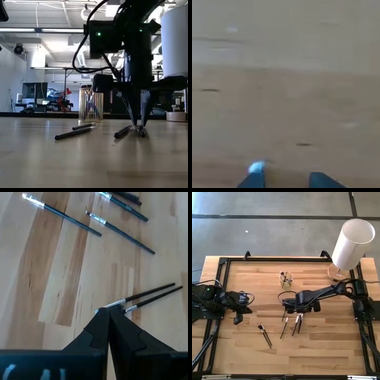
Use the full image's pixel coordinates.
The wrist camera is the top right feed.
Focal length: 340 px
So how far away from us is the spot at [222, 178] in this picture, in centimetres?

The spot at [222, 178] sits about 10.3 cm away.

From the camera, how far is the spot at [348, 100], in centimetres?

10.4 cm.

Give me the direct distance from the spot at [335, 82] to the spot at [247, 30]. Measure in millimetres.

My estimate is 30 mm.

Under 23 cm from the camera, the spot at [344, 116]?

yes

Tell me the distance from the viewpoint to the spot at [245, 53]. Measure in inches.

Roughly 3.9 in from the viewpoint.

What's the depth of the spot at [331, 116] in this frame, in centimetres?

I'd say 10.5 cm.

